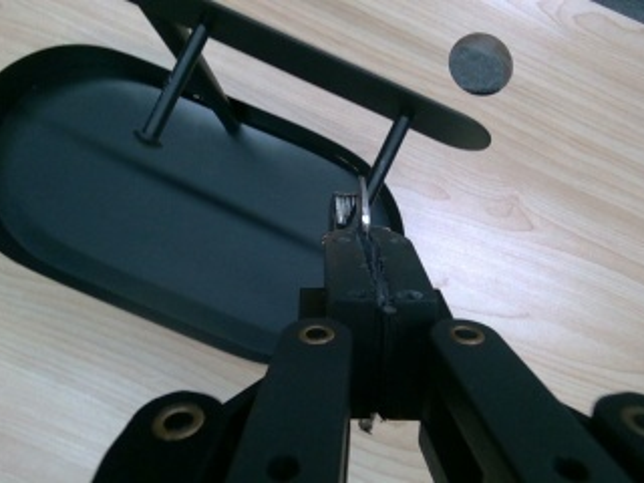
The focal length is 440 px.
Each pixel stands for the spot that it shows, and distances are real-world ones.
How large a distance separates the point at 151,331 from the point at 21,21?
0.244 meters

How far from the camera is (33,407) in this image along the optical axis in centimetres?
29.8

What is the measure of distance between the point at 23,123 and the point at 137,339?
0.568ft

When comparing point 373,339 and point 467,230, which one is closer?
point 373,339

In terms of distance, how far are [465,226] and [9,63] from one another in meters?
0.350

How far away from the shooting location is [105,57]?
0.307 m

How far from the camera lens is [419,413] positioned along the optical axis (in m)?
0.084

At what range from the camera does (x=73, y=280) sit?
0.305m

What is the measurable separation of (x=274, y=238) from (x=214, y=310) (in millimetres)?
66

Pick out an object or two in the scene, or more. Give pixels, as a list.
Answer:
- thin silver ring (363, 210)

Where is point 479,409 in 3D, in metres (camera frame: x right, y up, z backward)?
(0.021, -0.022, -0.057)

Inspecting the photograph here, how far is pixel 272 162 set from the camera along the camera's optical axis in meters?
0.315

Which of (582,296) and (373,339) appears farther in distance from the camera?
(582,296)

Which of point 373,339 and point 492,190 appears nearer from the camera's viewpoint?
point 373,339

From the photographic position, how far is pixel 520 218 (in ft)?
1.055

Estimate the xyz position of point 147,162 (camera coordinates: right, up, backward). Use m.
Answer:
(-0.124, 0.057, -0.312)

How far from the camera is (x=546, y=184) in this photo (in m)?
0.324

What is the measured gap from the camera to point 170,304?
12.06 inches
